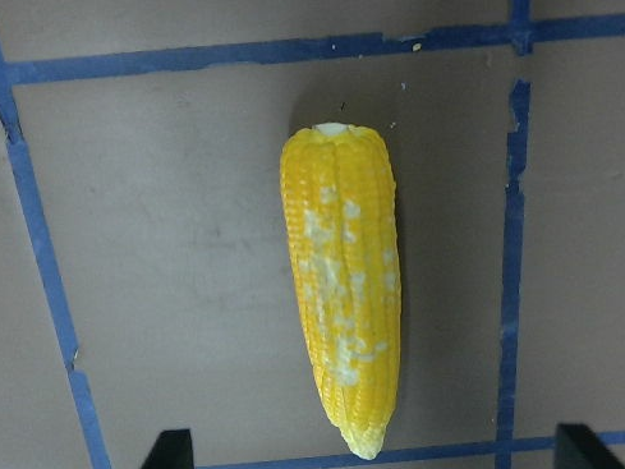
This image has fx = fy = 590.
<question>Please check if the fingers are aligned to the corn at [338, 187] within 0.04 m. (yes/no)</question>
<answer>No.</answer>
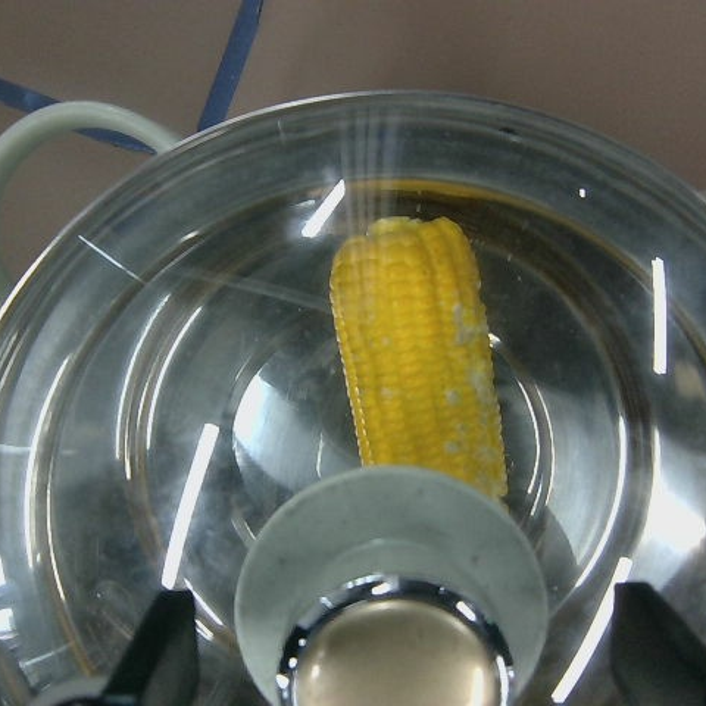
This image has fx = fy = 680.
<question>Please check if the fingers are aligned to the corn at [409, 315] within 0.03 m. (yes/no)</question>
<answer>No.</answer>
